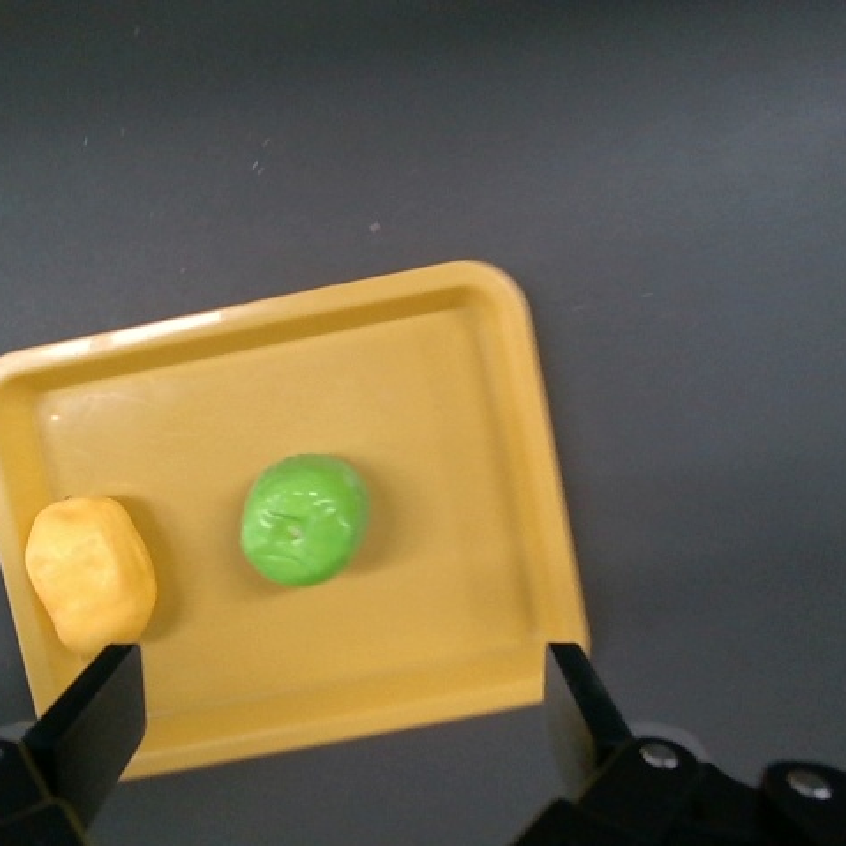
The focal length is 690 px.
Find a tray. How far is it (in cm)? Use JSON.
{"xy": [403, 375], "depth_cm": 41.4}
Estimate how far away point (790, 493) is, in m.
0.42
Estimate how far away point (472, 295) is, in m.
0.40
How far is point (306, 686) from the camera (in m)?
0.42
